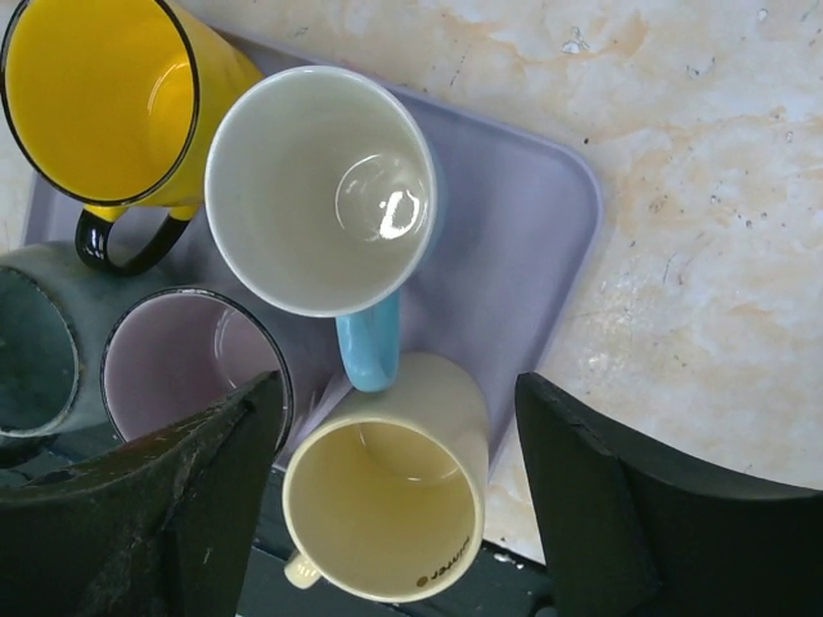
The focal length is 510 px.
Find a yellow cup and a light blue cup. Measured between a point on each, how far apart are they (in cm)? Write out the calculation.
Yellow cup: at (121, 89), depth ≈ 24.8 cm
Light blue cup: at (324, 179), depth ≈ 24.1 cm
Gap in the image plane ≈ 11.3 cm
Depth gap = 24.8 - 24.1 = 0.7 cm
Distance = √(gap in the image plane² + depth gap²) = √(11.3² + 0.7²) = 11.3 cm
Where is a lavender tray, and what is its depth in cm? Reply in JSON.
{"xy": [484, 305], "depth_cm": 26.9}
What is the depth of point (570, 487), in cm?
10.2
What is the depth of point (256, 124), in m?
0.176
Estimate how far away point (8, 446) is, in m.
0.254
